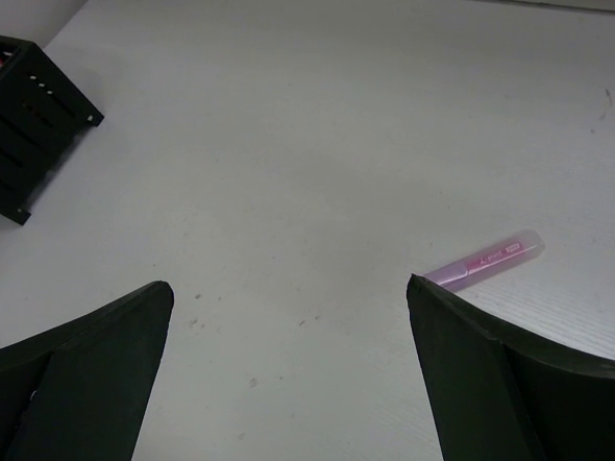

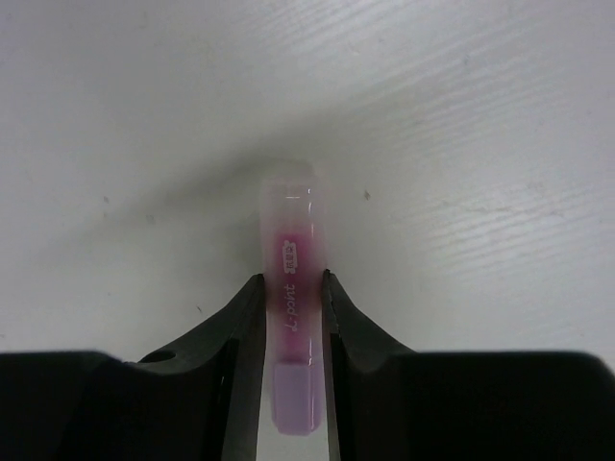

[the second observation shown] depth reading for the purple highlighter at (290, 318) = 0.148m.
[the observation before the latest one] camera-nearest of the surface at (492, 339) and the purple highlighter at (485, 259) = The surface at (492, 339).
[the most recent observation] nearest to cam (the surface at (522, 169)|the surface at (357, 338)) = The surface at (357, 338).
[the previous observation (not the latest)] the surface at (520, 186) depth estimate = 0.403m.
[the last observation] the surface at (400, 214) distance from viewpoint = 0.143m.
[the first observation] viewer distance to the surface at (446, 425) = 0.111m.
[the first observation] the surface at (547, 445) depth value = 0.065m.
